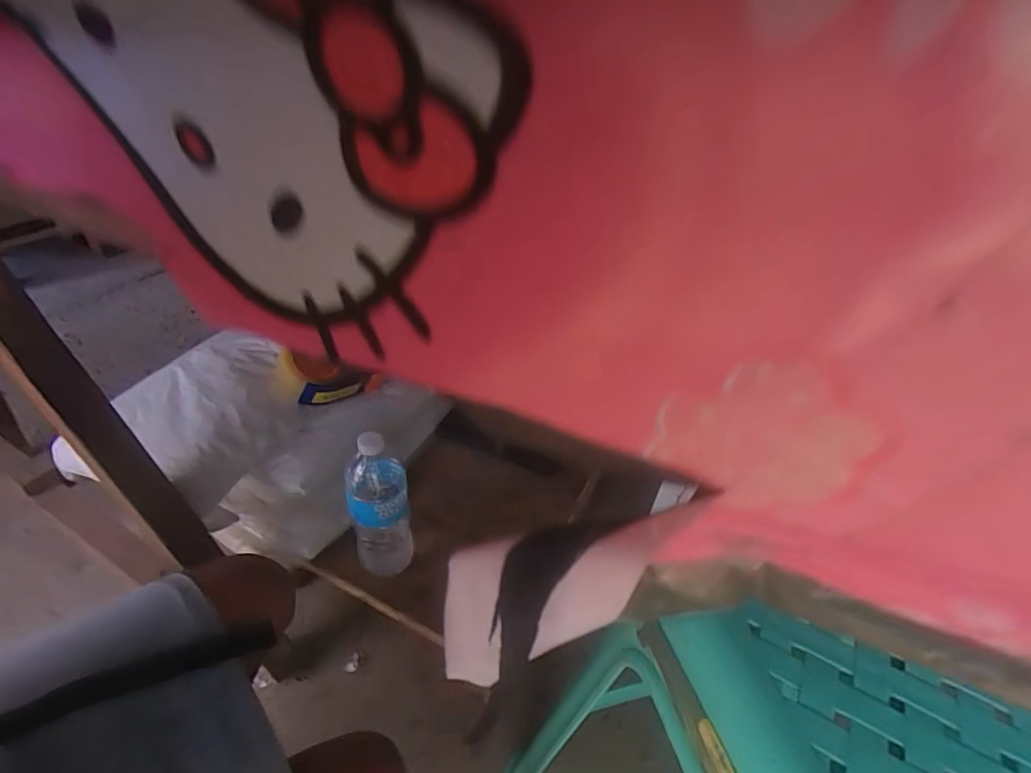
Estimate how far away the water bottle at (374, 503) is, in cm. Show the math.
Edge pixels: (370, 431), (385, 577)
Real size: about 20.2 cm
Size in pixels = sqrt((385 - 370)^2 + (577 - 431)^2) = 147 px
Focal length: about 520 px
Distance from the camera = focal length * real size / size in pixels = 520 * 20.2 / 147 = 71.5 cm
